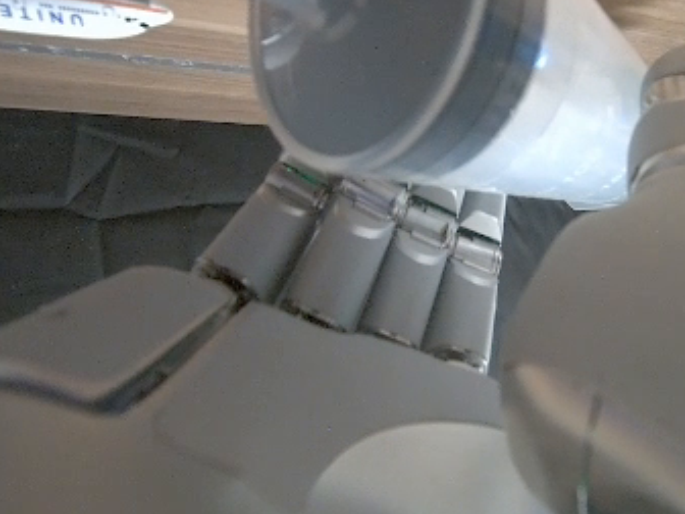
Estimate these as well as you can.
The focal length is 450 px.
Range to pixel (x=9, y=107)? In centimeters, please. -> 53.3
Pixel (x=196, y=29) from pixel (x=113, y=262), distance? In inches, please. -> 15.7
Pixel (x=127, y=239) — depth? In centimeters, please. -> 57.1
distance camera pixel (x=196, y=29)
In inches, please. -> 9.2
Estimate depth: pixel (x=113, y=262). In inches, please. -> 22.5
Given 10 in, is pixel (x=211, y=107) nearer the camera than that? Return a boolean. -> false
